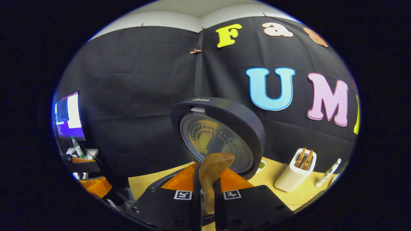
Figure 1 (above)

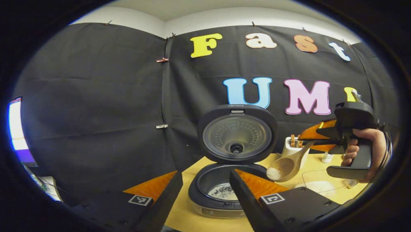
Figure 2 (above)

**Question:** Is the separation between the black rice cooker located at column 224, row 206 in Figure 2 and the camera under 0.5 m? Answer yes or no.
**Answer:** yes

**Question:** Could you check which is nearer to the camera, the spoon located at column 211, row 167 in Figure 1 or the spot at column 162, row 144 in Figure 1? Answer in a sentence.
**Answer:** Of the two, the spoon located at column 211, row 167 in Figure 1 and the spot at column 162, row 144 in Figure 1, the one nearest the camera is the spoon located at column 211, row 167 in Figure 1.

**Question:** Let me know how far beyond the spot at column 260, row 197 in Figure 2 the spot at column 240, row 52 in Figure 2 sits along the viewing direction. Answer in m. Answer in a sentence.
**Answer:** Relative to the spot at column 260, row 197 in Figure 2, the spot at column 240, row 52 in Figure 2 is further back by 0.752 m.

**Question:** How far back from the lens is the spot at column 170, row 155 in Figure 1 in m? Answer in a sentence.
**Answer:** The distance from the camera to the spot at column 170, row 155 in Figure 1 is 1.134 m.

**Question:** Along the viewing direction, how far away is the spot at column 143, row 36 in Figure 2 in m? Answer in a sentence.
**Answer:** The spot at column 143, row 36 in Figure 2 sits 0.842 m from the camera.

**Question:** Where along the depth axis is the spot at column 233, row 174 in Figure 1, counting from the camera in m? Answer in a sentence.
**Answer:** From the lens, the spot at column 233, row 174 in Figure 1 is about 0.100 m away.

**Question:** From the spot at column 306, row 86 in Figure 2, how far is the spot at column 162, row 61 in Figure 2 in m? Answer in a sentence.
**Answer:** Going straight from the spot at column 306, row 86 in Figure 2 to the spot at column 162, row 61 in Figure 2 covers 1.204 m.

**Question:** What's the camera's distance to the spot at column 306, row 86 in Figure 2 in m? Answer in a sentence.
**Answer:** The z-distance from the camera to the spot at column 306, row 86 in Figure 2 is 0.684 m.

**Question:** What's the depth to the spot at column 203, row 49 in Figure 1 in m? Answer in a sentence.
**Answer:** The distance between the camera and the spot at column 203, row 49 in Figure 1 comes out to 0.853 m.

